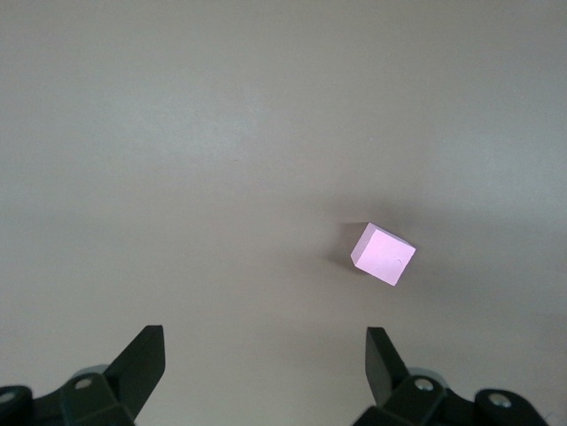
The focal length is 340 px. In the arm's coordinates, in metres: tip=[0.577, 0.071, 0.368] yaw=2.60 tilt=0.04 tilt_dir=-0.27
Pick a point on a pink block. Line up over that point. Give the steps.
Pink block: at (383, 255)
Going straight down, the gripper lands at: (290, 232)
Offset right in the image ≈ 0.128 m
Offset up in the image ≈ -0.025 m
Image right, in the arm's axes = (cos(yaw), sin(yaw)) = (cos(2.60), sin(2.60)) = (-0.857, 0.516)
Image up, in the arm's axes = (-sin(yaw), cos(yaw)) = (-0.516, -0.857)
Move = offset right × image right + offset up × image up = 0.128 × (-0.857, 0.516) + (-0.025) × (-0.516, -0.857) = (-0.097, 0.087) m
Goal = tip + move = (0.577, 0.071) + (-0.097, 0.087) = (0.480, 0.158) m
Length of the move = √((-0.097)² + 0.087²) = 0.130 m
Lined up to begin with (within 0.02 m)? 0.130 ≥ 0.02, so no
